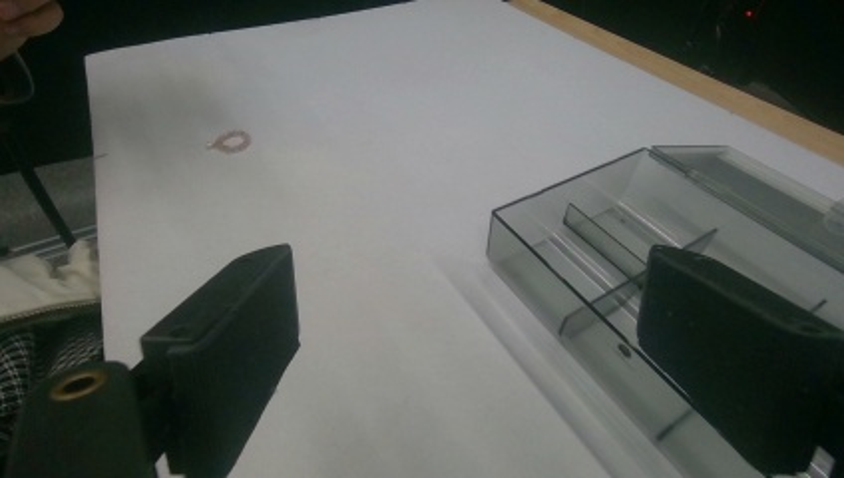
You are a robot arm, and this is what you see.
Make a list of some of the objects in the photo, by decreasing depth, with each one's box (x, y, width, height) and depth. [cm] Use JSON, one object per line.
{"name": "small brown ring", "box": [207, 129, 44, 24], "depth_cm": 34.7}
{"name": "clear plastic organizer box", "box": [488, 147, 356, 331], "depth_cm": 26.4}

